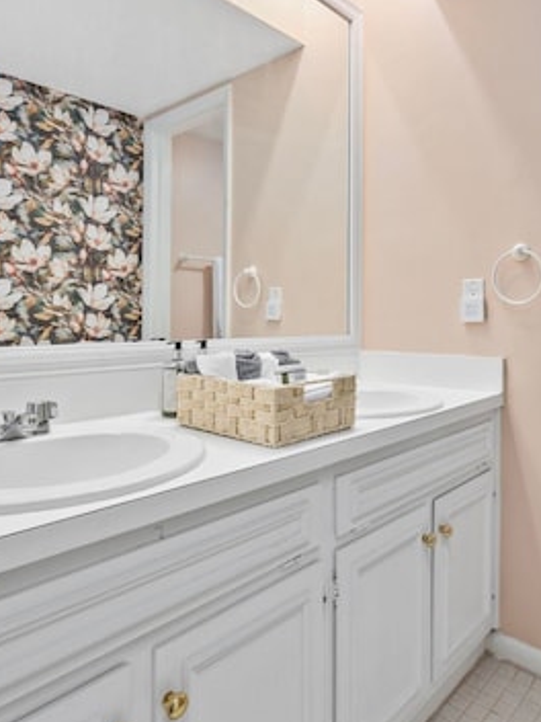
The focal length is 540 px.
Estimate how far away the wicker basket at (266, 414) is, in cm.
109.0
